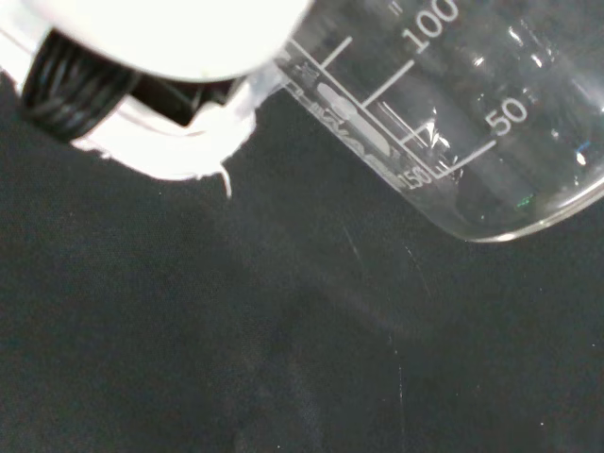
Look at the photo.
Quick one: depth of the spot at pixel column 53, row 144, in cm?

21.7 centimetres

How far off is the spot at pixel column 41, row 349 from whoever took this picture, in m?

0.207 metres

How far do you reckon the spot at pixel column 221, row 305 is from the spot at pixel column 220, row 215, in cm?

3.8 centimetres

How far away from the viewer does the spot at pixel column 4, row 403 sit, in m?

0.200 metres

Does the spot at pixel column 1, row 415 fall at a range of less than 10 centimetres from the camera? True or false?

false

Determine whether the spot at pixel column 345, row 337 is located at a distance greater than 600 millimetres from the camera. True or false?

false

